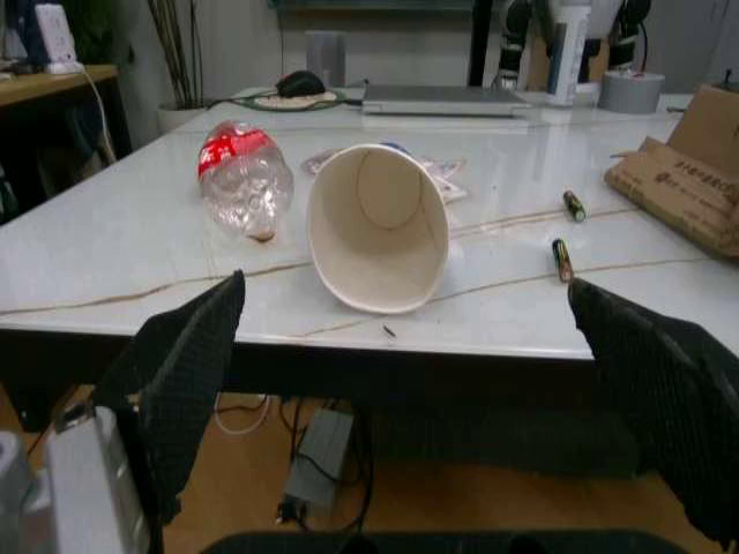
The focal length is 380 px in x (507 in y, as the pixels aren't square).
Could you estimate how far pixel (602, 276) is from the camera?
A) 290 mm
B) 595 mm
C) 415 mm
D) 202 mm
A
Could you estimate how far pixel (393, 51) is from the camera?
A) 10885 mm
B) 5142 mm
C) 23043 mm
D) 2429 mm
D
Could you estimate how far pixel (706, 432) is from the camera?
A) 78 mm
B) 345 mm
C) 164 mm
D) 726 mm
A
